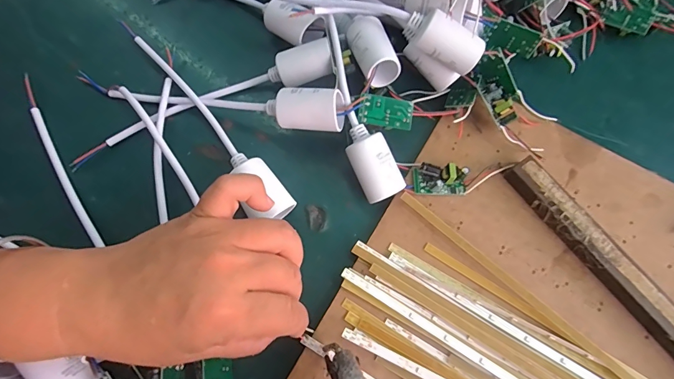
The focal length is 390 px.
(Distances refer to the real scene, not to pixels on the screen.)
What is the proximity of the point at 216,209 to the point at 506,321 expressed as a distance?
0.197 m

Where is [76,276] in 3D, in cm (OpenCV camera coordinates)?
(-13.0, 4.3, 19.2)

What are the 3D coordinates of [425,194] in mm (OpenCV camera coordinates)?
(64, 3, 278)

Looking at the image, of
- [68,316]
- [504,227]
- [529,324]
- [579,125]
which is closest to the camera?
[68,316]

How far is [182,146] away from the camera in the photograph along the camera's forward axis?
292mm

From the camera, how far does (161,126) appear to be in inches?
11.30

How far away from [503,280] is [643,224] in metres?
0.119

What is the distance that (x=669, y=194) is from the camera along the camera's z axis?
0.938ft

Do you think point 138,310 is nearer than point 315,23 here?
Yes

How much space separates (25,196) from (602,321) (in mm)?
412

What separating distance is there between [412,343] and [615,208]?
0.181 meters

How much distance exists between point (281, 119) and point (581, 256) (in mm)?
229

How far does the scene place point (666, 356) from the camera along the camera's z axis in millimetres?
252

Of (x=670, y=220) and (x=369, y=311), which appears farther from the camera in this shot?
(x=670, y=220)

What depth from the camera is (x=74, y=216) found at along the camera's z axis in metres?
0.271

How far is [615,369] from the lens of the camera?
244mm

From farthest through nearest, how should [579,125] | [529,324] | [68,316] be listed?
[579,125]
[529,324]
[68,316]

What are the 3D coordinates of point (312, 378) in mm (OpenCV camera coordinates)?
(-15, 118, 241)

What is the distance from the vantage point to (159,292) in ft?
0.603

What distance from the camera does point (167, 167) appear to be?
10.88 inches

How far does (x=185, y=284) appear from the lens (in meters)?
0.183

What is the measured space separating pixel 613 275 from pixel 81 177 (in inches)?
14.80

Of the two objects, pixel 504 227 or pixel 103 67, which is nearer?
pixel 504 227
